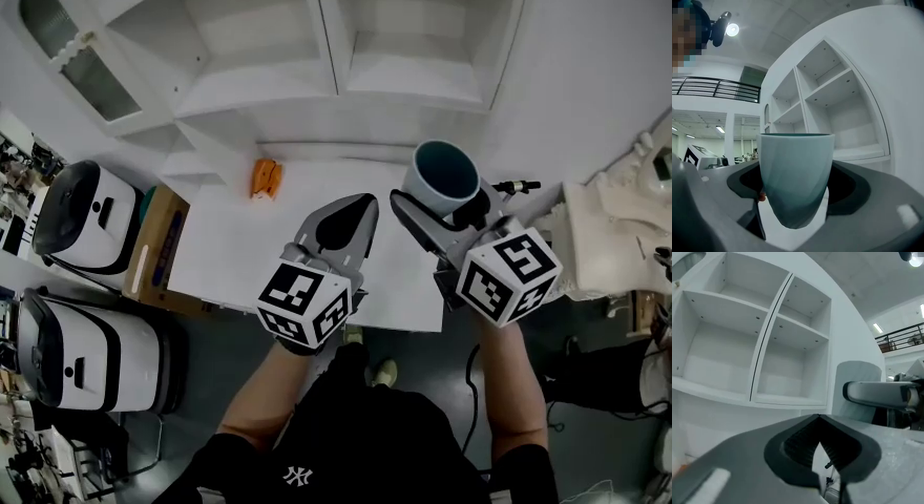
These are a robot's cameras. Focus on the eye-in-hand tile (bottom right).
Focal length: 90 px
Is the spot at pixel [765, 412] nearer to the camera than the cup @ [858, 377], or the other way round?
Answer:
The cup @ [858, 377].
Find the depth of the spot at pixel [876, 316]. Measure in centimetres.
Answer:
253.2 cm.
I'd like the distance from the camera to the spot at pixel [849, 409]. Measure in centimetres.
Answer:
11.0 cm.
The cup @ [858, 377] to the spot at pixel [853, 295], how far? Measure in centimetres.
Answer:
465.3 cm.
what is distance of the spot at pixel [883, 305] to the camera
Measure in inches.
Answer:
82.2 in.
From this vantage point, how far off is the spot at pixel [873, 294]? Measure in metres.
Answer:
2.064 m.
